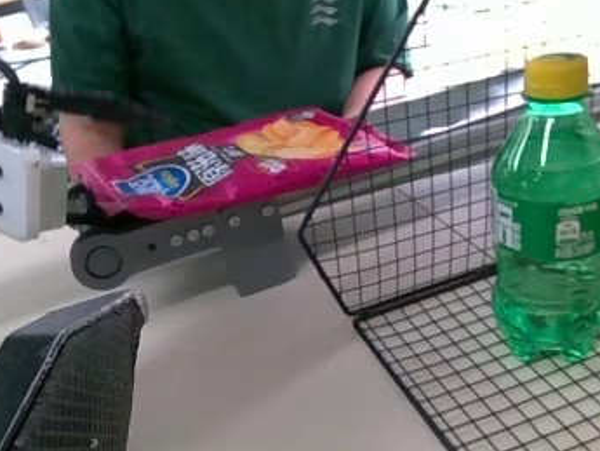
Question: So how far away from us is the point at (543,329) in this picture in meters? Round it. Tell me briefly.
Answer: It's 0.36 metres away.

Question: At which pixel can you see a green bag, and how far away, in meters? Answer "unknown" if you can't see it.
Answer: unknown

Question: Let me know the depth of the point at (246,258). Measure in meters. Round it. Tell me briefly.
Answer: Its depth is about 0.49 metres.

